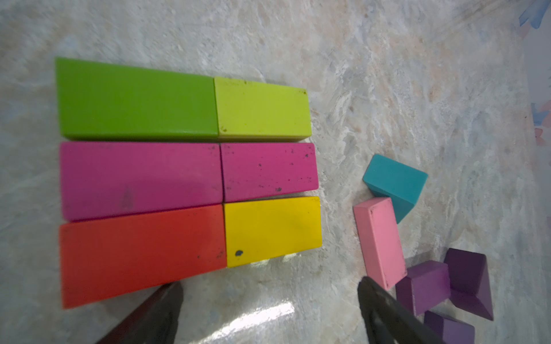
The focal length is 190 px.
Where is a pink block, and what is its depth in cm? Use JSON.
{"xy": [380, 241], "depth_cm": 14.3}
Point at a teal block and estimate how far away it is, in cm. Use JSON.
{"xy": [393, 181], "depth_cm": 15.7}
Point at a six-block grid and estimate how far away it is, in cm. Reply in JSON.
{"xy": [185, 167], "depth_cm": 9.0}
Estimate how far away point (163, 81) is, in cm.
9.0
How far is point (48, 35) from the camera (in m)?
0.085
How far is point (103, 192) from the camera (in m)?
0.077
